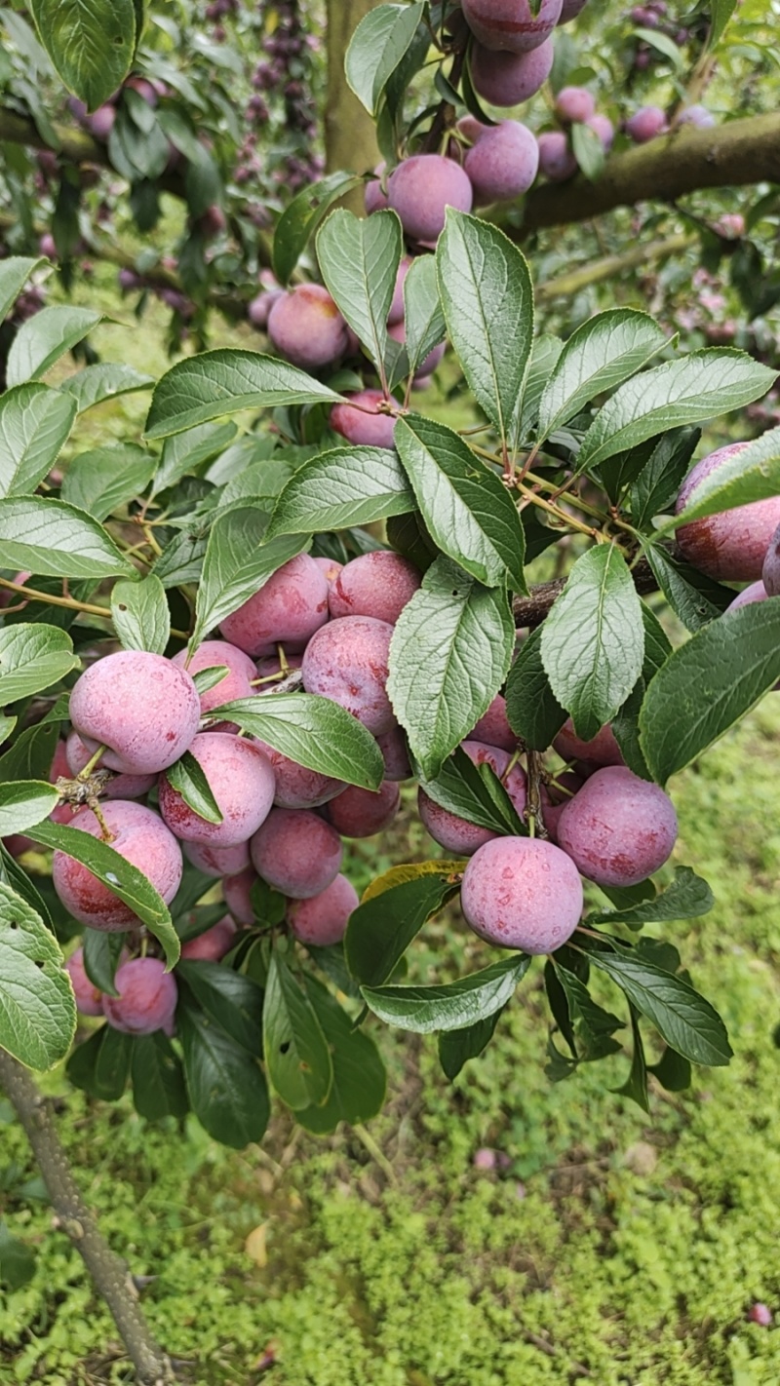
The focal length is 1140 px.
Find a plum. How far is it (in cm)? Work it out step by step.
Pixel: (136, 712)
Edges: (76, 679), (191, 741)
Apparent size = √((191 - 76)² + (741 - 679)²) = 131 px
Physical size ≈ 4.4 cm
Distance = focal length × physical size / apparent size = 1140 × 4.4 / 131 = 38.3 cm
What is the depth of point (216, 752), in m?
0.412
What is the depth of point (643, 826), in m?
0.422
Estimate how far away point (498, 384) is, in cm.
41.5
